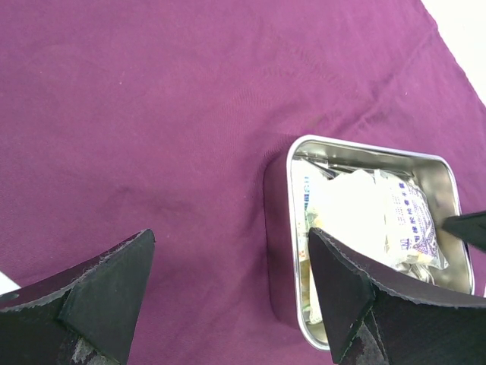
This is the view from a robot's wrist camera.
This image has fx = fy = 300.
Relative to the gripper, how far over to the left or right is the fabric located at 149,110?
Left: 0.065 m
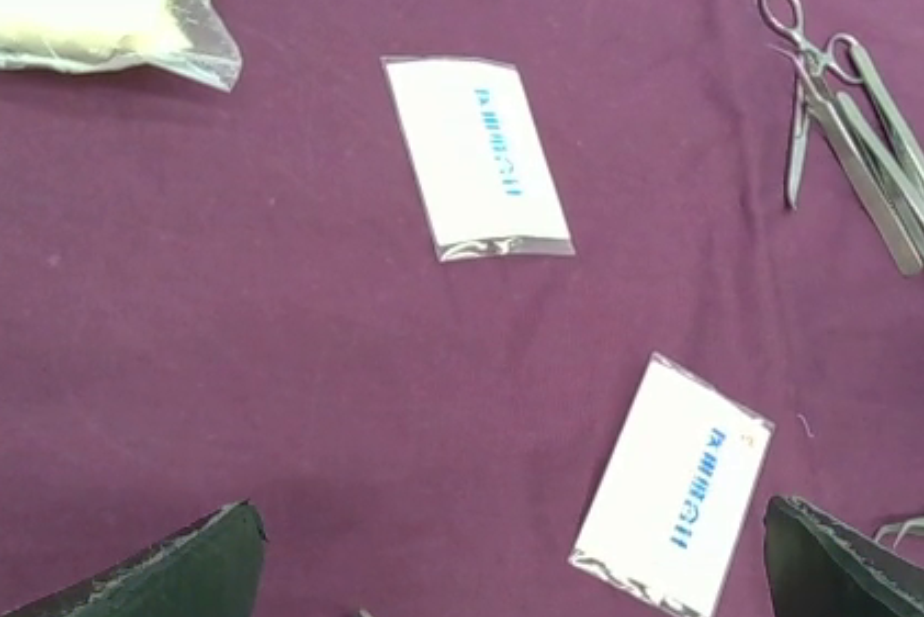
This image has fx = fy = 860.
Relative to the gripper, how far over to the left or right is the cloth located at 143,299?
Left: 0.093 m
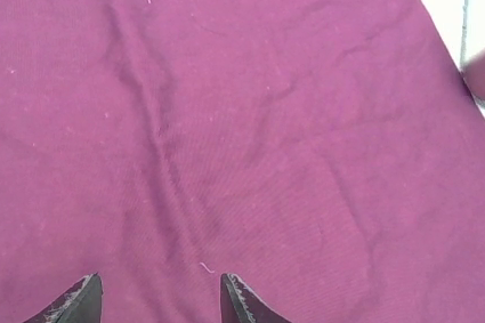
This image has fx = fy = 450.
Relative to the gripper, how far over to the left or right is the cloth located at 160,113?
Left: 0.008 m
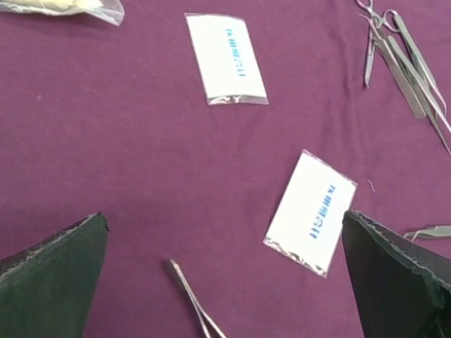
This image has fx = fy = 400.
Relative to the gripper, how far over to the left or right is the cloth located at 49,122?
Left: 0.095 m
